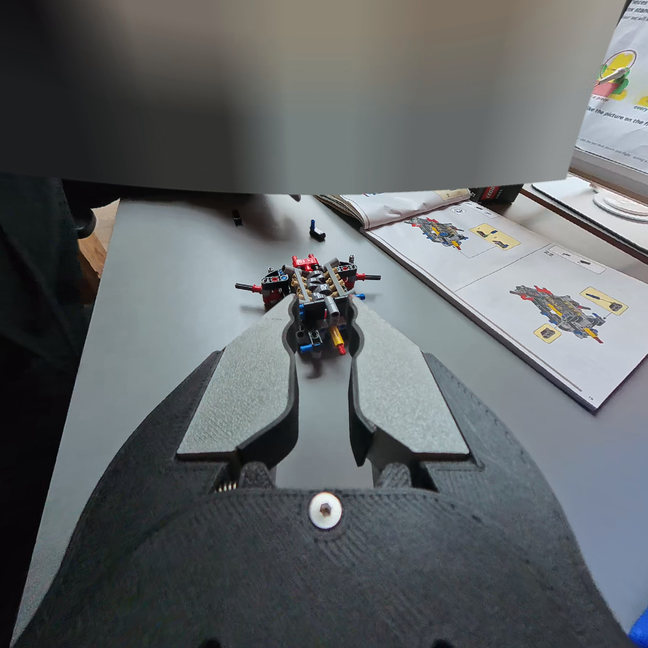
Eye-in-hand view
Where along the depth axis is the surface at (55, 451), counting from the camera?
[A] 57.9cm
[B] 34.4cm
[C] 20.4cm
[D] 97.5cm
[C]
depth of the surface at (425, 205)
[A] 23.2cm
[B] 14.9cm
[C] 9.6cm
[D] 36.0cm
[D]
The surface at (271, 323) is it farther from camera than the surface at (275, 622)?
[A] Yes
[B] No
[A]
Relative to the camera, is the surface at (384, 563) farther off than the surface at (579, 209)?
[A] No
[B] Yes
[A]
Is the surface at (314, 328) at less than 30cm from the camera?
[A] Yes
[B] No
[A]
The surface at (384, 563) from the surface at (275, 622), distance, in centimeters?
1.8cm.
